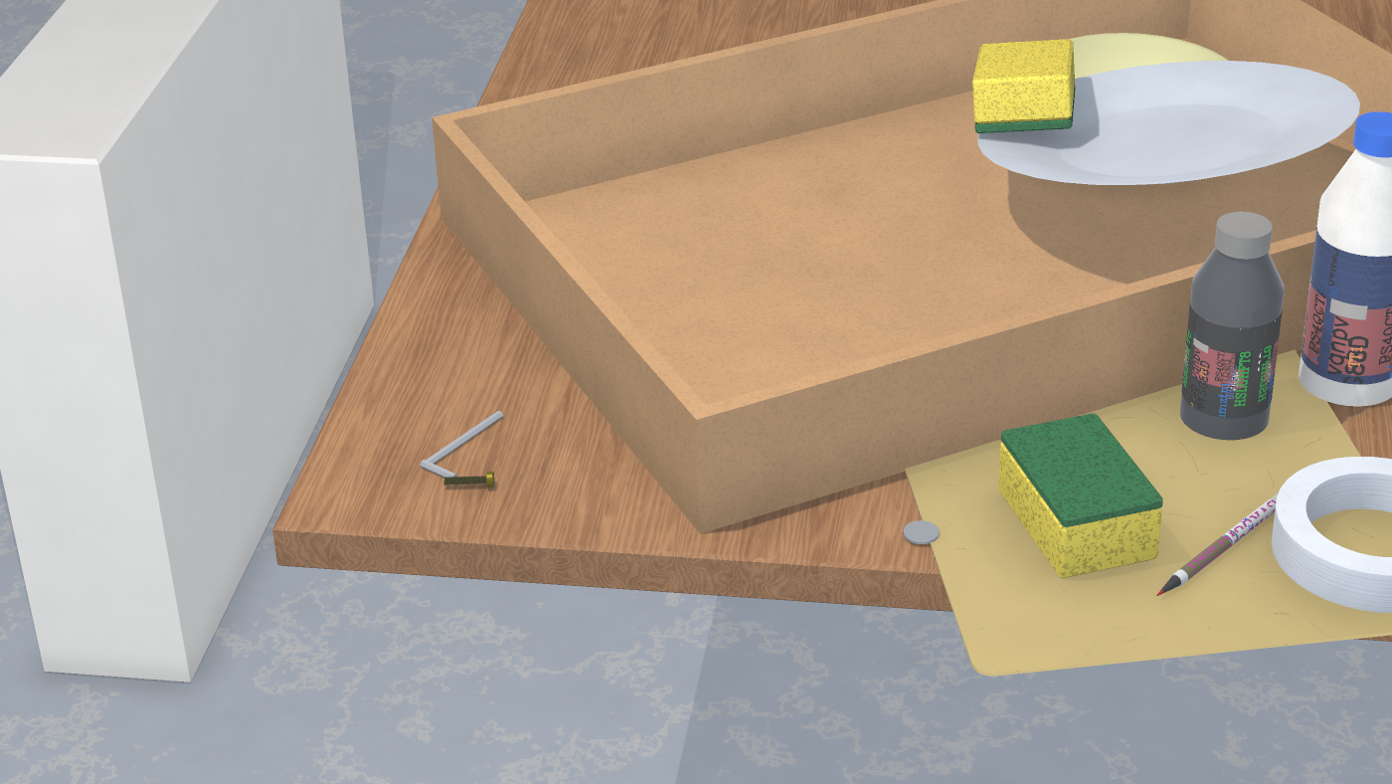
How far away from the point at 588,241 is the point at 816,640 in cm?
120.9

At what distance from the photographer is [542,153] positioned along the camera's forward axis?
1666 millimetres

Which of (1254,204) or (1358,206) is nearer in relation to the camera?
(1358,206)

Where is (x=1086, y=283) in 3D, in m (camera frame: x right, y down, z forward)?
(0.245, -0.068, 1.570)

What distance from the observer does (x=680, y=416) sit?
134.4 centimetres

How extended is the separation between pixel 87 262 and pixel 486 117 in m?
0.929

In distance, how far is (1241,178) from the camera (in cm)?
167.9

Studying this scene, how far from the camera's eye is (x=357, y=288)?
3298 mm

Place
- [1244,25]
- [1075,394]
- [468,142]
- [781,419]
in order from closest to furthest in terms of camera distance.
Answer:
[781,419], [1075,394], [468,142], [1244,25]

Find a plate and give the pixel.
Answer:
[1181,123]

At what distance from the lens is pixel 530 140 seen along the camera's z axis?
5.437 ft

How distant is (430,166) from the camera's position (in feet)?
12.217

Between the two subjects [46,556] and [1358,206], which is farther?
[46,556]

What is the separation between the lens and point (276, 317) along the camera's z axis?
295.8 cm

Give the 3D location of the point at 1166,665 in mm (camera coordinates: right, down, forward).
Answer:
(511, 296, 2711)

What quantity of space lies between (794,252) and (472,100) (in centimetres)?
235.6

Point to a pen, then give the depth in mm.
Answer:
(1220, 545), 1328 mm

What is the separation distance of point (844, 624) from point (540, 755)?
38.9cm

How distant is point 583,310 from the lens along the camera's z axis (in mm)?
1448
